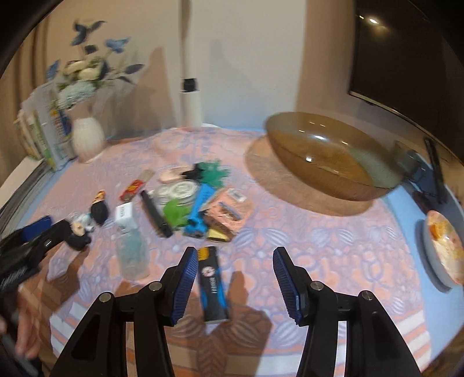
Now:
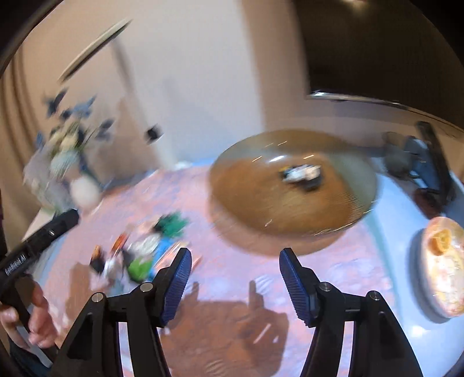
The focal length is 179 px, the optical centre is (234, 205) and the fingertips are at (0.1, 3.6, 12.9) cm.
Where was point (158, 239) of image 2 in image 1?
[196, 185]
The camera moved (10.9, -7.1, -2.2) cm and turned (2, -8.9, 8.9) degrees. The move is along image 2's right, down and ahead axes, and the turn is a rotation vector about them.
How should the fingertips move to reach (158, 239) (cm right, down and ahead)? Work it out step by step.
In image 1: (196, 185)
Lens distortion: too large to triangulate
Depth by eye ≈ 27.6 cm
Right of the camera ≈ -12.5 cm
Down from the camera ≈ 5.8 cm
From the fingertips = (right, down, depth) - fingertips = (-12.5, 5.8, 27.6) - (0.1, 3.6, 12.9) = (-12.6, 2.2, 14.7) cm
Between the fingers? no
